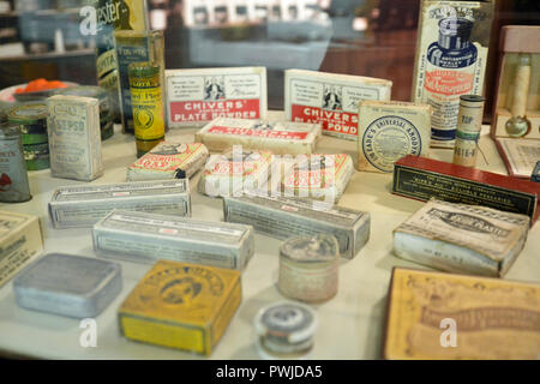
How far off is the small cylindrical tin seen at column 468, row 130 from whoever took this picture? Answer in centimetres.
Approx. 88.8cm.

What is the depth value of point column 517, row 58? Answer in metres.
Approx. 1.012m.

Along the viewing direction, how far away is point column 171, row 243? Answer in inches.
Approx. 28.6in.

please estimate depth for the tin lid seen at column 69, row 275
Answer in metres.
Approx. 0.678m.

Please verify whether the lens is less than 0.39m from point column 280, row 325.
No.

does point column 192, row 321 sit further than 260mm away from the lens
Yes.

